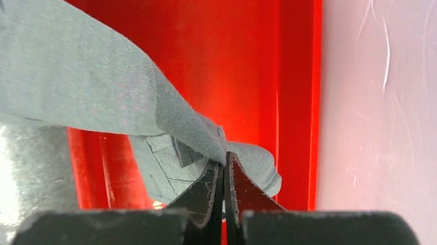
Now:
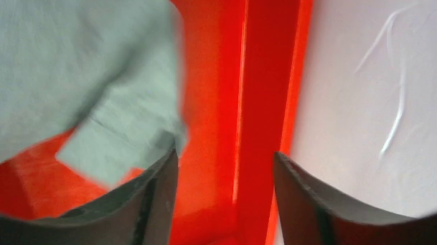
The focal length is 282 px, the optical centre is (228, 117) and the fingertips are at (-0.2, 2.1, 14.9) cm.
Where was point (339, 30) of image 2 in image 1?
[342, 17]
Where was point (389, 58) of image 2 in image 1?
[376, 20]
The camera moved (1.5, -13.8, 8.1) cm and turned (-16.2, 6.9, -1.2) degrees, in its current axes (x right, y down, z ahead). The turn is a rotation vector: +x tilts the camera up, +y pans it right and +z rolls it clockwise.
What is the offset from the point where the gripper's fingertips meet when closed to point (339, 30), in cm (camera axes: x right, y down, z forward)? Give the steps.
In image 1: (342, 17)
Lens distortion: small
Without the rotation = (342, 17) rotated by (16.2, -6.9, 1.2) degrees = (321, -76)
Disparity in y = -76 - 30 = -106 px
Pixels from centre = -76 - 117 = -193 px
Depth = (focal length × move down - pixels from centre × move ahead) / disparity = (282 × (-13.8) - (-193) × 8.1) / (-106) = (-3891.6 - (-1563.3)) / (-106) = -2328.3 / (-106) = 22.0 cm
Right of the camera ≈ 8.8 cm
Down from the camera ≈ -6.9 cm
From the fingertips = (right, down, depth) - fingertips = (8.8, -6.9, 22.0) - (-0.2, 2.1, 14.9) = (9.0, -9.0, 7.1) cm
Would closing now pinch that exact spot? no
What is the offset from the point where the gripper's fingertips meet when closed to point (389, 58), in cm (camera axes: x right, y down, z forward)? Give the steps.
In image 1: (376, 20)
Lens distortion: small
Without the rotation = (376, 20) rotated by (16.2, -6.9, 1.2) degrees = (356, -69)
Disparity in y = -69 - 58 = -127 px
Pixels from centre = -69 - 117 = -186 px
Depth = (focal length × move down - pixels from centre × move ahead) / disparity = (282 × (-13.8) - (-186) × 8.1) / (-127) = (-3891.6 - (-1506.6)) / (-127) = -2385 / (-127) = 18.8 cm
Right of the camera ≈ 11.0 cm
Down from the camera ≈ -4.0 cm
From the fingertips = (right, down, depth) - fingertips = (11.0, -4.0, 18.8) - (-0.2, 2.1, 14.9) = (11.2, -6.1, 3.9) cm
Would closing now pinch that exact spot? no
